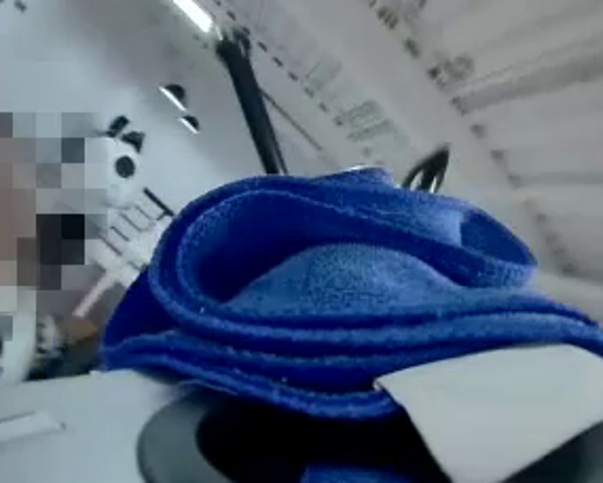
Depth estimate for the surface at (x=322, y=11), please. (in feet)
4.9 feet, roughly.
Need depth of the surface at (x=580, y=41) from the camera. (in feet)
Roughly 2.6 feet from the viewpoint.
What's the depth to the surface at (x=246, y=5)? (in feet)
Somewhere near 8.3 feet.
